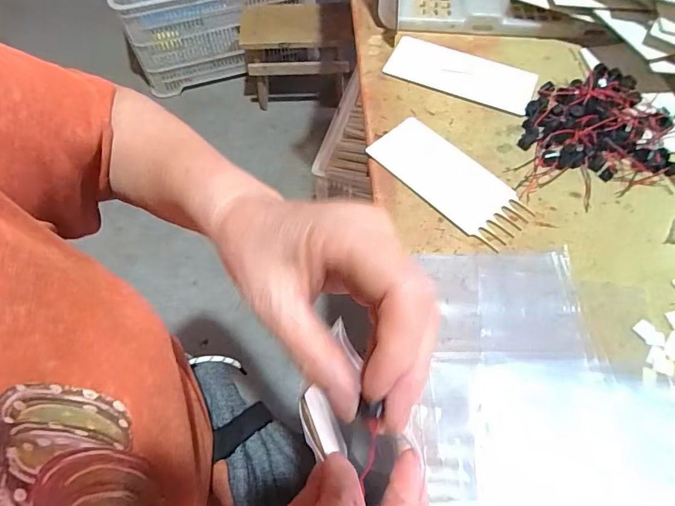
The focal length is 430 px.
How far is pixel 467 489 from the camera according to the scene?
26.6 centimetres

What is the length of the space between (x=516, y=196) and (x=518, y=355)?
142mm

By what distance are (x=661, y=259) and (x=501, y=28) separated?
288 mm

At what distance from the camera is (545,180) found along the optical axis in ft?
1.255

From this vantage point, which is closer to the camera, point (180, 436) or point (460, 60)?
point (180, 436)

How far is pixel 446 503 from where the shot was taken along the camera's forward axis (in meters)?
0.261

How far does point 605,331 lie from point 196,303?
37.29 inches

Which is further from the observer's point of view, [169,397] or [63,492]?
[169,397]

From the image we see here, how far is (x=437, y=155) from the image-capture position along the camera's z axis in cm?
39.1

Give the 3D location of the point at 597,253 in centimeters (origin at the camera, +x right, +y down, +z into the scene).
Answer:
(21.2, 0.0, 35.0)

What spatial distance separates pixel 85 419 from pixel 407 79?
1.322ft

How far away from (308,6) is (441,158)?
1.137 meters

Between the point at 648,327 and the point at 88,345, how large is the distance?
0.377 meters

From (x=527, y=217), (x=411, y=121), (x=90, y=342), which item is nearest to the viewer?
(x=90, y=342)

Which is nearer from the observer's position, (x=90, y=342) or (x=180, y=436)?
(x=90, y=342)

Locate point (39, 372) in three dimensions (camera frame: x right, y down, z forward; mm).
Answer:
(-143, 57, 206)

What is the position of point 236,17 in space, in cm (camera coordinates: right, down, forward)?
(-30.4, -71.0, 129.6)

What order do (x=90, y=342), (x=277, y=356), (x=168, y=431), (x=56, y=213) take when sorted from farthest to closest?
1. (x=277, y=356)
2. (x=56, y=213)
3. (x=168, y=431)
4. (x=90, y=342)

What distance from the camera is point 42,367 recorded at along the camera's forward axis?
208mm

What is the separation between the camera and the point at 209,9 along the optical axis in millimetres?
1282

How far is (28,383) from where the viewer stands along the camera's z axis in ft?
0.653

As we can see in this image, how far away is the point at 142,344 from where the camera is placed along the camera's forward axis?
26.5 cm

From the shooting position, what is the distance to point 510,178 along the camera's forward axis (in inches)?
15.15
